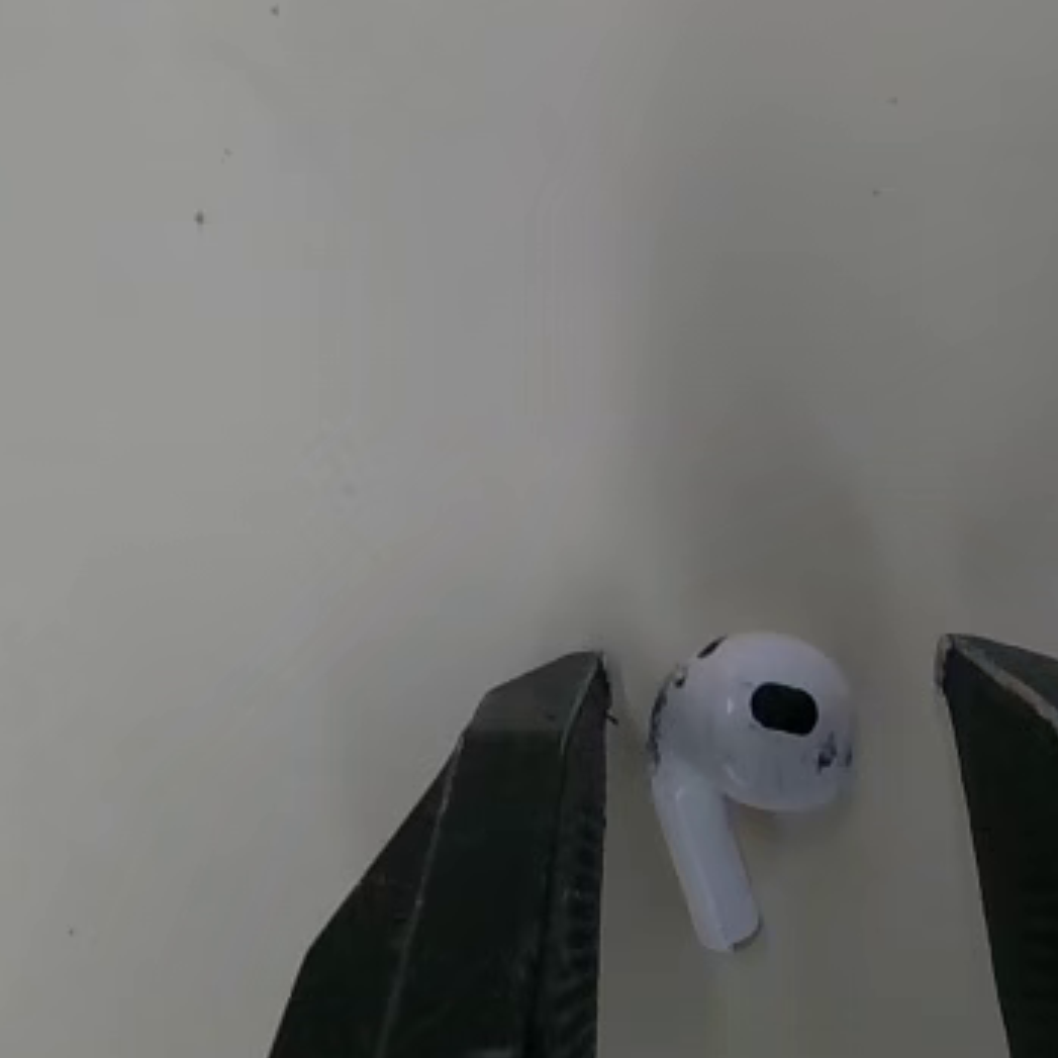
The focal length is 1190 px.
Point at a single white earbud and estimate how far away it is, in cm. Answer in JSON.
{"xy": [756, 726], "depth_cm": 9.7}
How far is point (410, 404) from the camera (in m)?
0.099
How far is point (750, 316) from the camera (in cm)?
10.0
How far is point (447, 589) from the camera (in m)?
0.101
